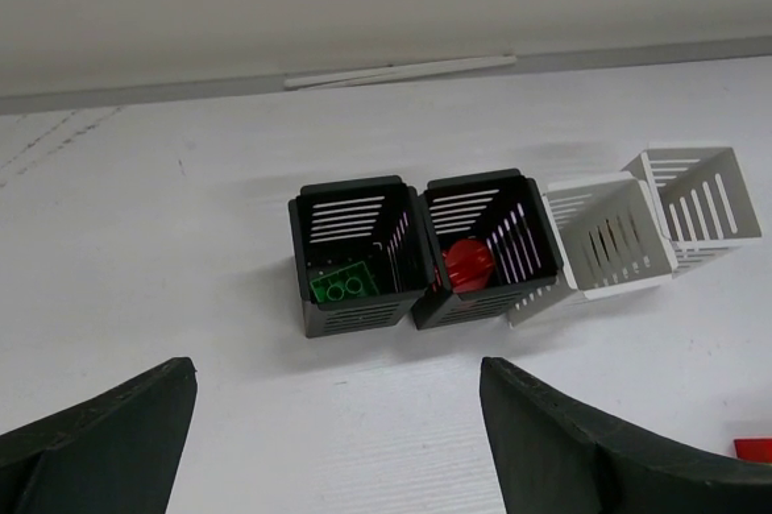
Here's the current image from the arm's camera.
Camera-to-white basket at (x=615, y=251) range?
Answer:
15.9 inches.
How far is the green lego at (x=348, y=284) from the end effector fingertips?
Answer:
10.8 inches.
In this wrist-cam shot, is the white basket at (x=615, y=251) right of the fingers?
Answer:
Yes.
